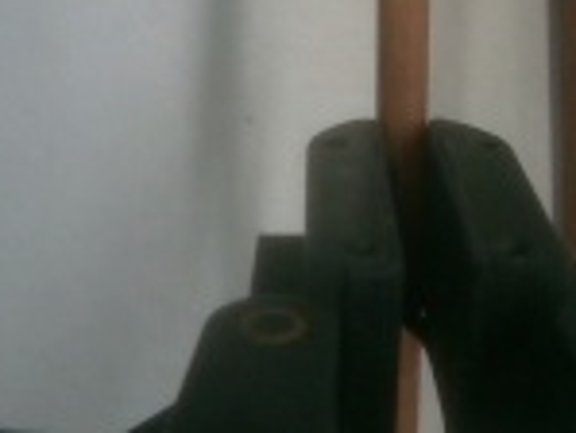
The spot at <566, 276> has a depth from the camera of seventy-two millimetres.
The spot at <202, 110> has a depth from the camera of one hundred forty-seven millimetres.
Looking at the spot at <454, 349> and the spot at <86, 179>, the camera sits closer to the spot at <454, 349>.
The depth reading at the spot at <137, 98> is one hundred forty-four millimetres.
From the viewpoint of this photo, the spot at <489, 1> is one hundred fifty-four millimetres away.
